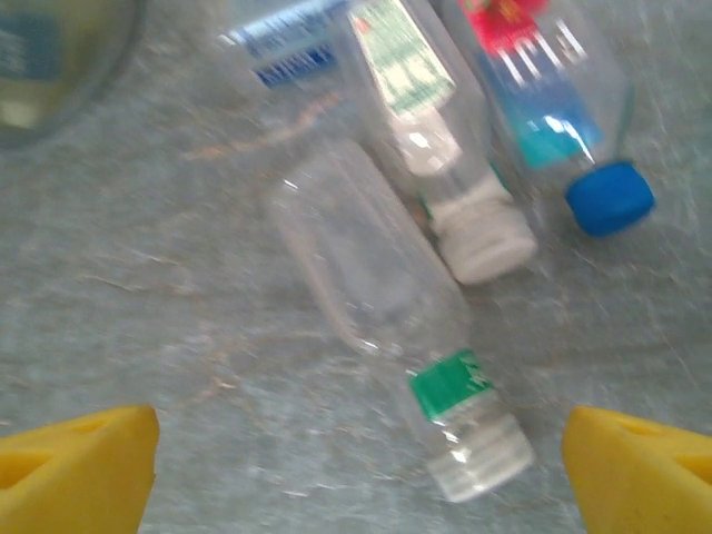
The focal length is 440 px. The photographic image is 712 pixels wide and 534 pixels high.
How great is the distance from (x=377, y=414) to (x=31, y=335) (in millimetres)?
258

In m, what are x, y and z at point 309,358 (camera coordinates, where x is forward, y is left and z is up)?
(0.240, 0.028, -0.053)

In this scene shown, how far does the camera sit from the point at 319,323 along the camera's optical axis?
245 millimetres

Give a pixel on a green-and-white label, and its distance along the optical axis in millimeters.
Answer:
(428, 145), 201 millimeters

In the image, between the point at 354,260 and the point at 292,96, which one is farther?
the point at 292,96

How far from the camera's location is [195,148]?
315 millimetres

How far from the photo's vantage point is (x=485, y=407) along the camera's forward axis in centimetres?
17.0

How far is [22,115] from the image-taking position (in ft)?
1.146

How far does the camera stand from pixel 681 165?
215 millimetres

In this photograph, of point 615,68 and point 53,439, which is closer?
point 53,439

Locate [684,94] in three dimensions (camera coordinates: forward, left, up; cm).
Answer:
(22.6, -17.0, 8.9)

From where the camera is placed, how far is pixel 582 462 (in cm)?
8.7

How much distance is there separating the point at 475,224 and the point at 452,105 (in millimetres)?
56

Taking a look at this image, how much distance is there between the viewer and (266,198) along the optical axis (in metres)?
0.283

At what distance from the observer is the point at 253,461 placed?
23.2cm

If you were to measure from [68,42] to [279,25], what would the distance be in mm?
196

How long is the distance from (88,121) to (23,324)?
0.171m

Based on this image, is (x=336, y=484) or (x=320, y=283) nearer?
(x=320, y=283)
